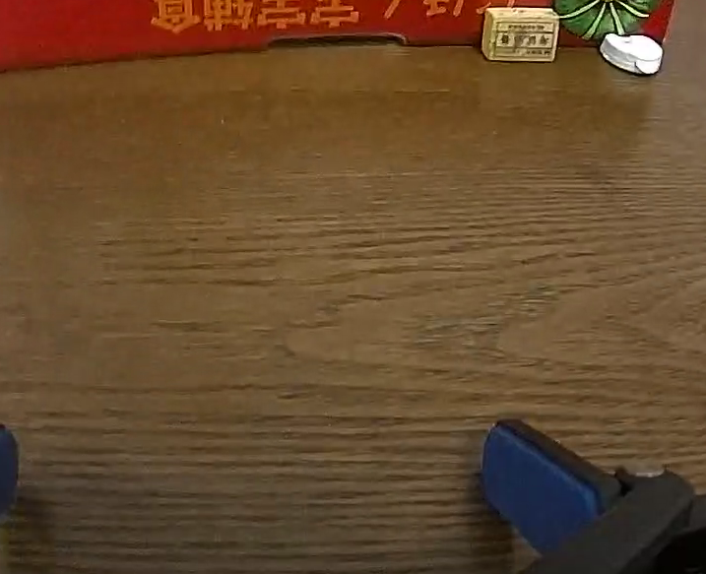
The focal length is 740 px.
Input: Judge whether the spot at (271, 226) lies more than 0.1 meters away from the camera.
(A) Yes
(B) No
Output: A
Input: How far from the camera would you say the spot at (547, 2) is?
(A) 0.15 meters
(B) 0.29 meters
Output: B
Input: Estimate how far from the lens the spot at (269, 538) is.
(A) 0.31 meters
(B) 0.15 meters
(C) 0.03 meters
(D) 0.07 meters
Output: B
Input: whats closer to the camera the spot at (625, 134) or the spot at (195, 216)
(A) the spot at (195, 216)
(B) the spot at (625, 134)
Output: A
Input: Can you tell how far the spot at (490, 164) is from the camera?
(A) 0.24 meters
(B) 0.17 meters
Output: A
Input: How far away does the spot at (122, 79) sit from the point where this was shot?
(A) 0.28 meters
(B) 0.17 meters
Output: A
